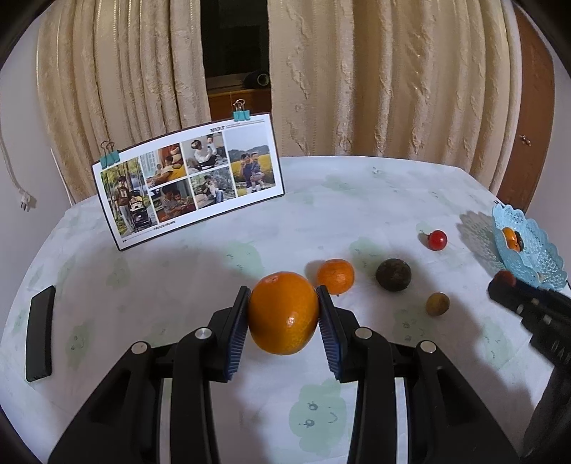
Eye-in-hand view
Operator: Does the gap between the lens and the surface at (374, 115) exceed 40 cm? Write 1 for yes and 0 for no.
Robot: 1
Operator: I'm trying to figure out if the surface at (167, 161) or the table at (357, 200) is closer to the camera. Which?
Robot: surface at (167, 161)
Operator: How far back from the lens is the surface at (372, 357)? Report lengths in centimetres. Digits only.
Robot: 6.0
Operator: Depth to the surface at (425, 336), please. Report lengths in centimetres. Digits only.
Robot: 16.9
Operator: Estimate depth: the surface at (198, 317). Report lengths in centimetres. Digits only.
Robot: 20.0
